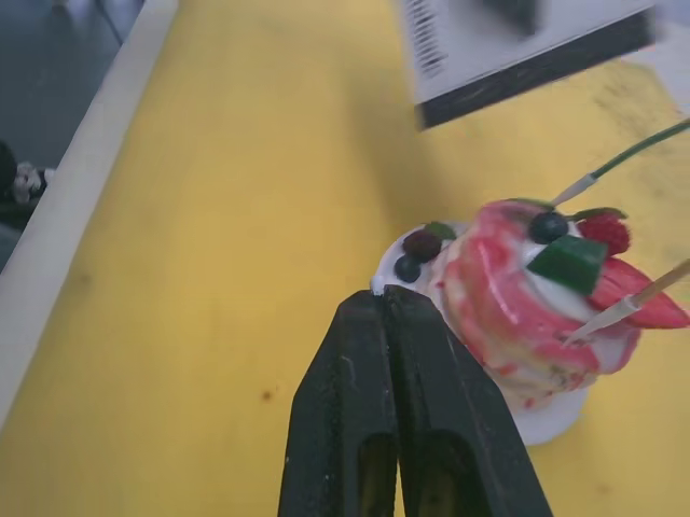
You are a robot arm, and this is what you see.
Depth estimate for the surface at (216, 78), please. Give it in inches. Approximately 11.6 in.
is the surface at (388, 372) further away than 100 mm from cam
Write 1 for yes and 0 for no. 0
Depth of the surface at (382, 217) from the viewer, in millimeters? Approximately 259 mm.
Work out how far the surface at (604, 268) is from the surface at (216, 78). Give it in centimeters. Approximately 26.2 cm.
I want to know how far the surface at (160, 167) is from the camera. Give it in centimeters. Approximately 24.0 cm.
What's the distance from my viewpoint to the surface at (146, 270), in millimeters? Approximately 203 mm.
